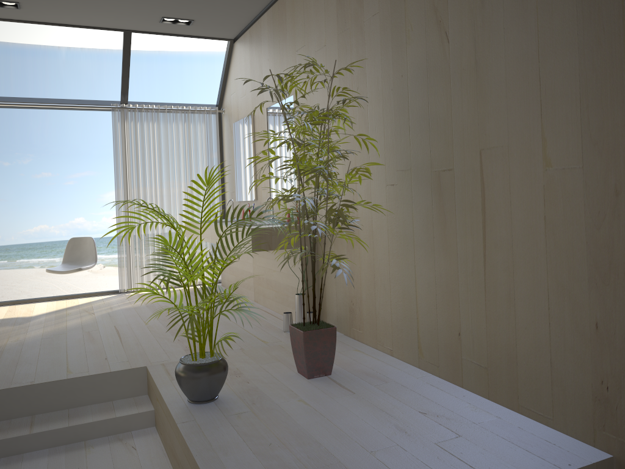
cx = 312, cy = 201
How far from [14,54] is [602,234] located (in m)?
16.2

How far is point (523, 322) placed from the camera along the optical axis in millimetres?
2315

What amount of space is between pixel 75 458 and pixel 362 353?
166 centimetres

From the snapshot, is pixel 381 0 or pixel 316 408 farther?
pixel 381 0

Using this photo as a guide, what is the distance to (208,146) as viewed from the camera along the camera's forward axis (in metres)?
6.40

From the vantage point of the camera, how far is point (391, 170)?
320cm

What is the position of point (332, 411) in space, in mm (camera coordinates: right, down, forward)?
(93, 953, 2455)

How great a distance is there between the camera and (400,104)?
3094 millimetres

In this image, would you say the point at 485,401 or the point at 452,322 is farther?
the point at 452,322

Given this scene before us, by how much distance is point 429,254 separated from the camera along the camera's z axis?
2894 mm

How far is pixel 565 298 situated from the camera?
212 cm

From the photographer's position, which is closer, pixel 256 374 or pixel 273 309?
pixel 256 374

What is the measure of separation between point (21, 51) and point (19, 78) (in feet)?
2.44

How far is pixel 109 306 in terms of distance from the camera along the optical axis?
5.30 meters

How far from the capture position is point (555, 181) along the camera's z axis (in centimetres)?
214

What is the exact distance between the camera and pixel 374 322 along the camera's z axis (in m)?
3.45

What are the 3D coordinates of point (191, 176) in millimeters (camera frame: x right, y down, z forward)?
(-1396, -300, 6257)

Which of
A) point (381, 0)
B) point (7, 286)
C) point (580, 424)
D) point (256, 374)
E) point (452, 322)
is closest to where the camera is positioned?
point (580, 424)

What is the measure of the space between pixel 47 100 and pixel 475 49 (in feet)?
15.9

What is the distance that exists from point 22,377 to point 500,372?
2641mm

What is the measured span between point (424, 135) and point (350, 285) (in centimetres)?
129

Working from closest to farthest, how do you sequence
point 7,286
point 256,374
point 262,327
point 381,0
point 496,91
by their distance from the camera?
point 496,91 < point 256,374 < point 381,0 < point 262,327 < point 7,286

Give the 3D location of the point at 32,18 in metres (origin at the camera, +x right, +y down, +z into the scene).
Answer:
(-2.61, -1.71, 5.03)
